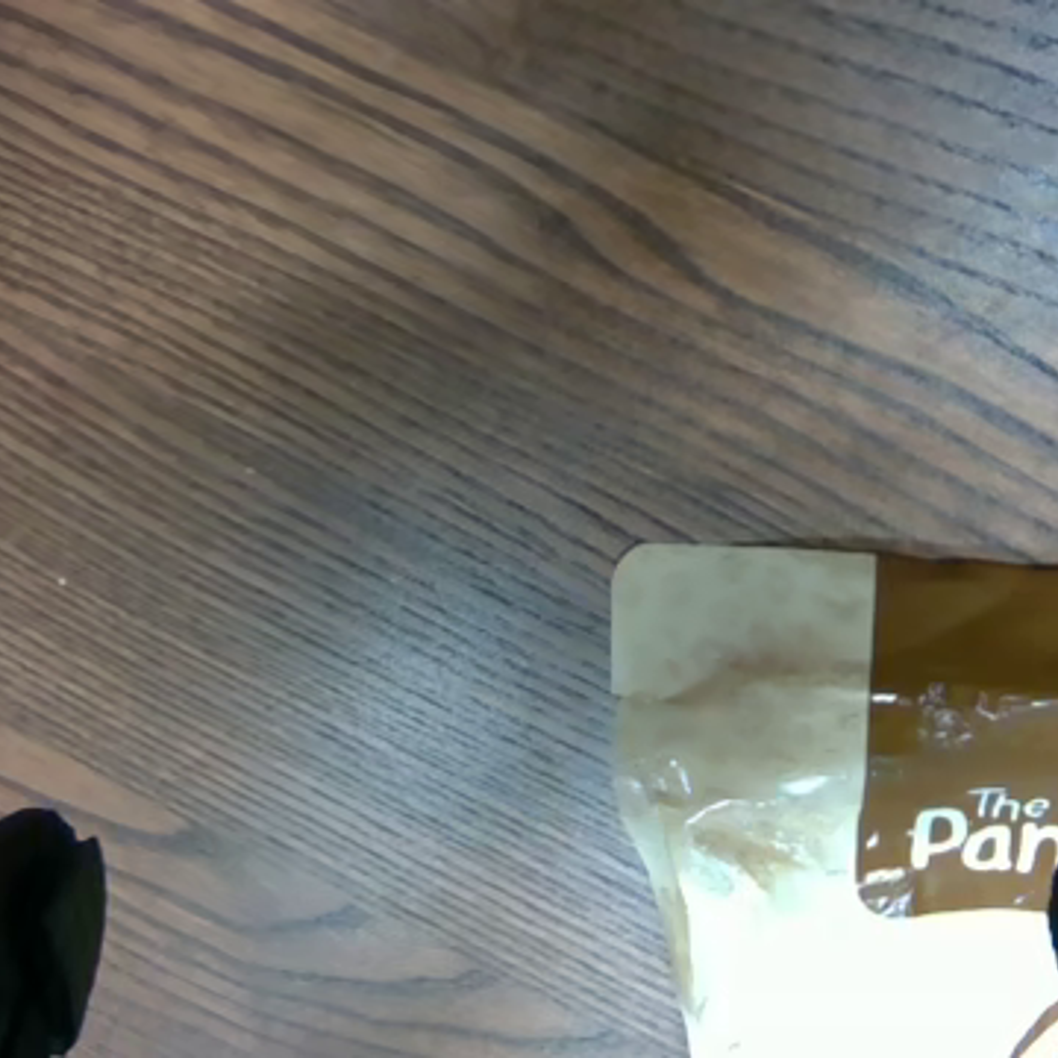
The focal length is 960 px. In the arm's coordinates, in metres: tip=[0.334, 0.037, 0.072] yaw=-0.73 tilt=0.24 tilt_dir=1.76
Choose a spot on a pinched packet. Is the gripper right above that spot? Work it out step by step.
Pinched packet: at (889, 709)
Spot straight below the gripper: (622, 587)
Offset right in the image ≈ 0.045 m
Offset up in the image ≈ -0.011 m
Image right, in the arm's axes = (cos(yaw), sin(yaw)) = (cos(-0.73), sin(-0.73)) = (0.745, -0.667)
Image up, in the arm's axes = (-sin(yaw), cos(yaw)) = (0.667, 0.745)
Move = offset right × image right + offset up × image up = 0.045 × (0.745, -0.667) + (-0.011) × (0.667, 0.745) = (0.026, -0.038) m
Target = tip + move = (0.334, 0.037) + (0.026, -0.038) = (0.360, -0.001) m
Distance to move = √(0.026² + (-0.038)²) = 0.046 m
Lined up (within 0.02 m)? 0.046 ≥ 0.02, so no
